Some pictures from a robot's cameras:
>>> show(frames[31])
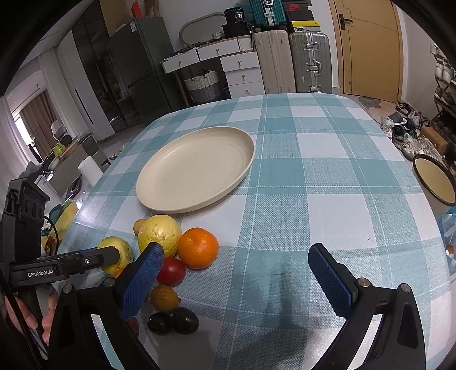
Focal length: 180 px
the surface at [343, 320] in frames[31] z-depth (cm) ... 10.4
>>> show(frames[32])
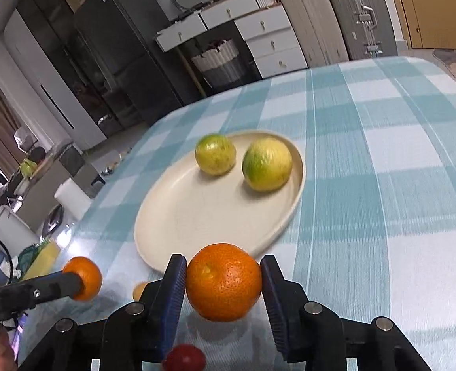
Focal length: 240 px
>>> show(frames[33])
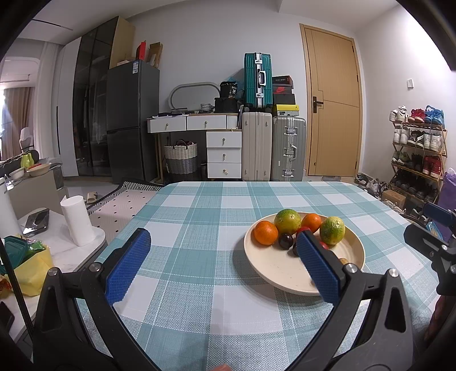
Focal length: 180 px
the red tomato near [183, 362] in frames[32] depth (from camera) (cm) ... 13.4
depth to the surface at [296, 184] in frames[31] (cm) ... 22.1
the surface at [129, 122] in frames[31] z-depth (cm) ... 261.9
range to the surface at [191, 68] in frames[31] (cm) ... 185.8
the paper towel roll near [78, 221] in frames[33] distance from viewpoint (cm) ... 37.3
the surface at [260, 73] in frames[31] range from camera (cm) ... 161.6
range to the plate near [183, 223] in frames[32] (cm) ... 27.7
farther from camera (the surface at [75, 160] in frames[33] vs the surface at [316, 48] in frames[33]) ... surface at [75, 160] in frames[33]
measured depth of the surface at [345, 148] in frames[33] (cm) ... 231.8
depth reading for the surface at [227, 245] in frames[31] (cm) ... 18.5
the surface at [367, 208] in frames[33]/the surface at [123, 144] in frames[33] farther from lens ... surface at [123, 144] in frames[33]
